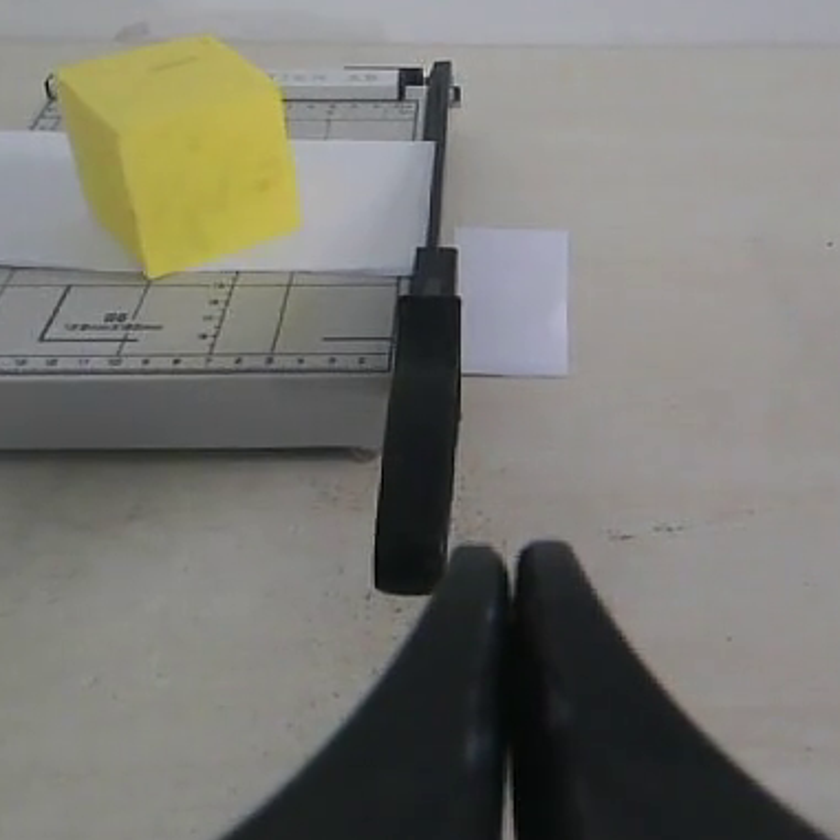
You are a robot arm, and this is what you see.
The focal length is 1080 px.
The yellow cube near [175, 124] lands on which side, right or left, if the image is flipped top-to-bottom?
left
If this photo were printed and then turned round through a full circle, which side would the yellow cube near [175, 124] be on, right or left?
left
